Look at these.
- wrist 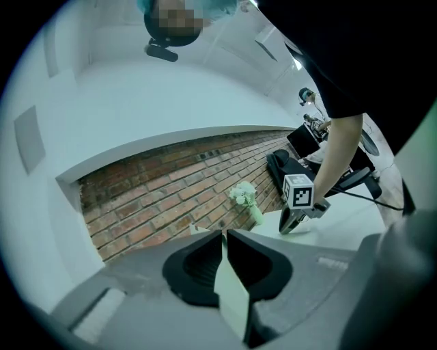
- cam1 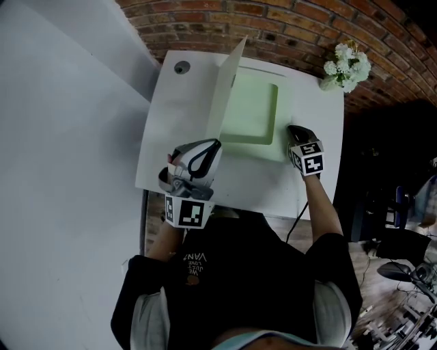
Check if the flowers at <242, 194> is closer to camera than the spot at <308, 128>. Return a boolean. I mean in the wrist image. true
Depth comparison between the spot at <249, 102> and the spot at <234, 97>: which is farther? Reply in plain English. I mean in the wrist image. The spot at <249, 102> is further away.
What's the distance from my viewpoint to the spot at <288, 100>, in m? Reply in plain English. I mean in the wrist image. Maybe 2.698 metres.
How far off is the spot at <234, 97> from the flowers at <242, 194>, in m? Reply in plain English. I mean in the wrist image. That's roughly 1.128 metres.
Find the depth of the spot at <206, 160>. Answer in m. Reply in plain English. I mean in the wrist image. Roughly 0.654 metres.
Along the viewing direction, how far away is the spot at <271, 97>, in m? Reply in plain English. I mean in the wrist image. The depth is 2.687 metres.
